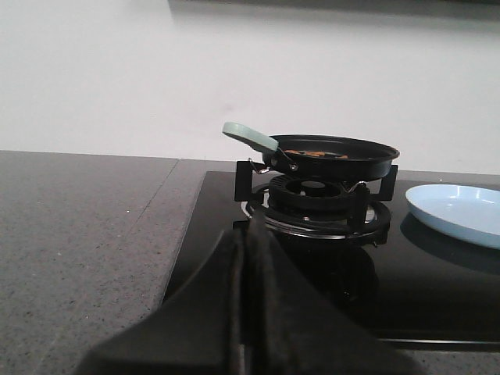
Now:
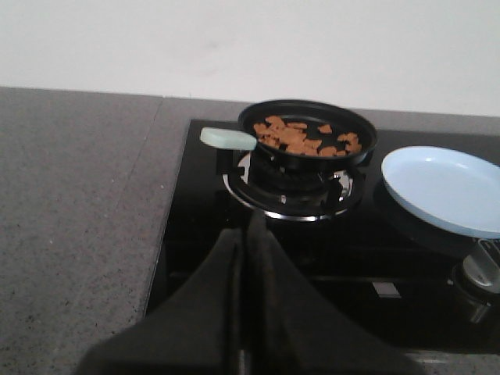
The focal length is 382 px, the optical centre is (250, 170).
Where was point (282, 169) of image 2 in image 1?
[303, 193]
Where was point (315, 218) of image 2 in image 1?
[342, 236]
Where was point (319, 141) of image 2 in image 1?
hidden
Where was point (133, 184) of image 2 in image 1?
[149, 214]
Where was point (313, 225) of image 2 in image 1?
[341, 242]
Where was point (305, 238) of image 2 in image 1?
[334, 253]
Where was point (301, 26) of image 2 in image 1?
[309, 90]
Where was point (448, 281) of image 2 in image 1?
out of view
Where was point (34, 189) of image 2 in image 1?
[46, 216]
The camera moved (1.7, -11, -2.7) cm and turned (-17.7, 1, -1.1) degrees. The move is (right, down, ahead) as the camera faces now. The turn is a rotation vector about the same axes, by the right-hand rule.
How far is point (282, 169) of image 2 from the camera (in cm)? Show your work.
Same point in image 1: (303, 193)
Lens distortion: small
Corrected for the turn = (303, 193) rotated by (17.7, -1, 1.1) degrees = (298, 74)
Parallax in y = 74 - 169 = -95 px
Pixels from centre = 74 - 170 = -96 px
Depth = (focal length · move down - pixels from centre · move ahead) / parallax = (382 · (-11) - (-96) · (-2.7)) / (-95) = (-4202 - 259.2) / (-95) = -4461.2 / (-95) = 47.0 cm
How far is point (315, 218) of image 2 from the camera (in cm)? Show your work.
Same point in image 1: (342, 236)
Lens distortion: small
Corrected for the turn = (342, 236) rotated by (17.7, -1, 1.1) degrees = (334, 119)
Parallax in y = 119 - 218 = -99 px
Pixels from centre = 119 - 170 = -51 px
Depth = (focal length · move down - pixels from centre · move ahead) / parallax = (382 · (-11) - (-51) · (-2.7)) / (-99) = (-4202 - 137.7) / (-99) = -4339.7 / (-99) = 43.8 cm
